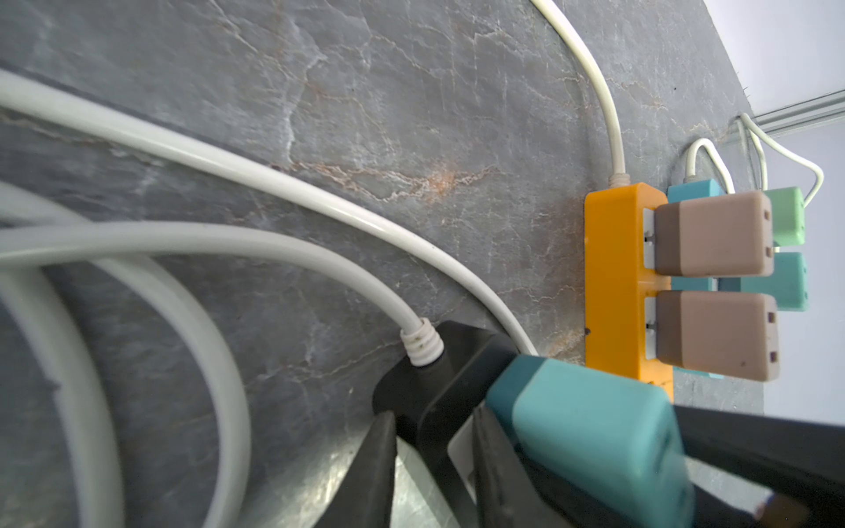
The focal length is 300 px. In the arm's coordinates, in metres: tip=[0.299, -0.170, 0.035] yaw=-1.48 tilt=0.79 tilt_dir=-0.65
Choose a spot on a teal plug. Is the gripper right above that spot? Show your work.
Teal plug: at (590, 434)
Where the gripper would land: (425, 431)
Offset right in the image ≈ 0.020 m
Offset up in the image ≈ 0.009 m
Image right, in the arm's axes = (cos(yaw), sin(yaw)) = (cos(-1.48), sin(-1.48)) = (0.091, -0.996)
Image up, in the arm's axes = (-sin(yaw), cos(yaw)) = (0.996, 0.091)
Move = offset right × image right + offset up × image up = 0.020 × (0.091, -0.996) + 0.009 × (0.996, 0.091) = (0.011, -0.019) m
Goal = tip + move = (0.299, -0.170) + (0.011, -0.019) = (0.310, -0.189) m
Distance to move = √(0.011² + (-0.019)²) = 0.022 m
Lined up (within 0.02 m)? 0.022 ≥ 0.02, so no
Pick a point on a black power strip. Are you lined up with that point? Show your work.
Black power strip: at (457, 361)
Where the gripper would land: (425, 431)
Offset right in the image ≈ 0.013 m
Offset up in the image ≈ 0.019 m
Image right, in the arm's axes = (cos(yaw), sin(yaw)) = (cos(-1.48), sin(-1.48)) = (0.091, -0.996)
Image up, in the arm's axes = (-sin(yaw), cos(yaw)) = (0.996, 0.091)
Move = offset right × image right + offset up × image up = 0.013 × (0.091, -0.996) + 0.019 × (0.996, 0.091) = (0.020, -0.011) m
Goal = tip + move = (0.299, -0.170) + (0.020, -0.011) = (0.319, -0.181) m
Distance to move = √(0.020² + (-0.011)²) = 0.023 m
Lined up (within 0.02 m)? 0.023 ≥ 0.02, so no
